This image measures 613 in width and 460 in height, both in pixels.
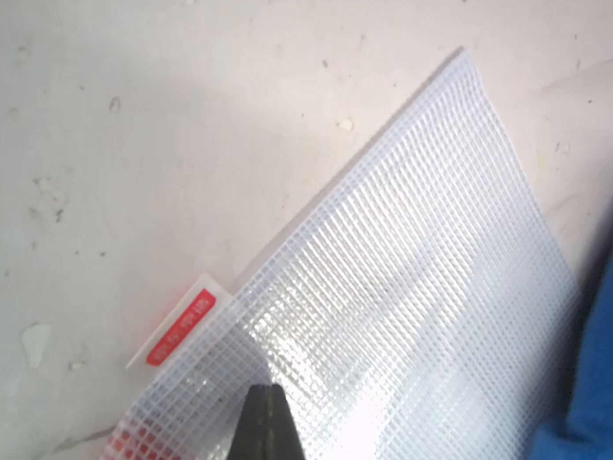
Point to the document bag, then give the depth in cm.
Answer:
(401, 294), 11.2 cm

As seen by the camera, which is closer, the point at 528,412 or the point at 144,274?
the point at 144,274

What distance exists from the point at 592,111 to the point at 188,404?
0.195 meters

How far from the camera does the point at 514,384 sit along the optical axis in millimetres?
142

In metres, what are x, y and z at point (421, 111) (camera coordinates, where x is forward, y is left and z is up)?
(0.109, -0.039, 0.038)

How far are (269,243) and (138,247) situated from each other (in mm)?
37

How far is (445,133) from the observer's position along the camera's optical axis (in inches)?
4.48

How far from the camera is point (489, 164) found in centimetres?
12.4

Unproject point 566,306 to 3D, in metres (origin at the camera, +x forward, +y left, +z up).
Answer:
(0.152, -0.118, -0.033)

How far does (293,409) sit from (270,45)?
0.352 feet

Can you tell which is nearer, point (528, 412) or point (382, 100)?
point (382, 100)

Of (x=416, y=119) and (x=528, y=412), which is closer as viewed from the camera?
(x=416, y=119)

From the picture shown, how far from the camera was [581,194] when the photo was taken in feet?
0.485

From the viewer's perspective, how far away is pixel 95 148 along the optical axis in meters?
0.070

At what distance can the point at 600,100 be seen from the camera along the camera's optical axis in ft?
0.480

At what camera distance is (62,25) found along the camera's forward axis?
6.5 cm

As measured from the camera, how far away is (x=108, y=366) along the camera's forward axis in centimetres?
7.5

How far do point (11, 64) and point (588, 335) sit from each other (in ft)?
0.751
